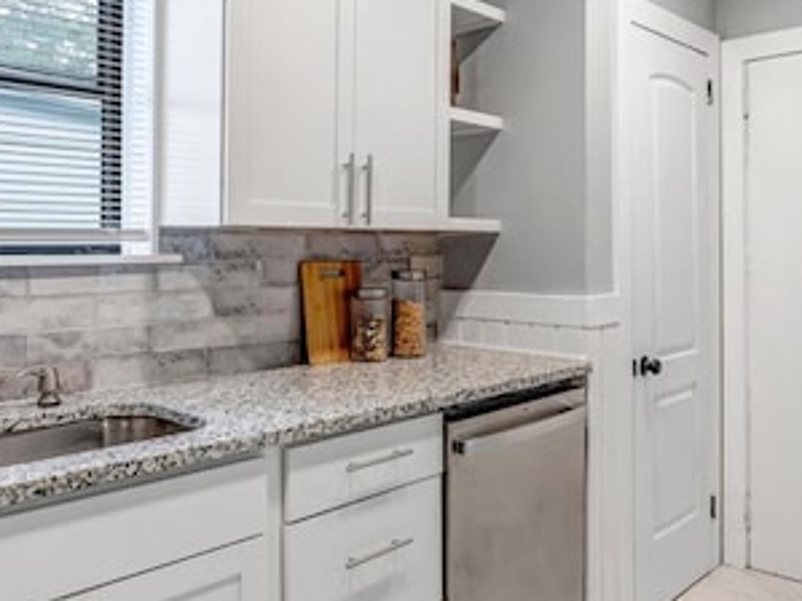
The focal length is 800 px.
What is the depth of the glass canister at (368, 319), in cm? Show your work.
Edges: (370, 286), (370, 362)
True span ≈ 23.1 cm
Apparent span = 362 − 286 = 76 px
Depth = focal length × true span ÷ apparent span = 800 × 23.1 ÷ 76 = 243.2 cm
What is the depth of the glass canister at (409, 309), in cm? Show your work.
Edges: (409, 270), (409, 358)
True span ≈ 27.6 cm
Apparent span = 358 − 270 = 88 px
Depth = focal length × true span ÷ apparent span = 800 × 27.6 ÷ 88 = 250.9 cm
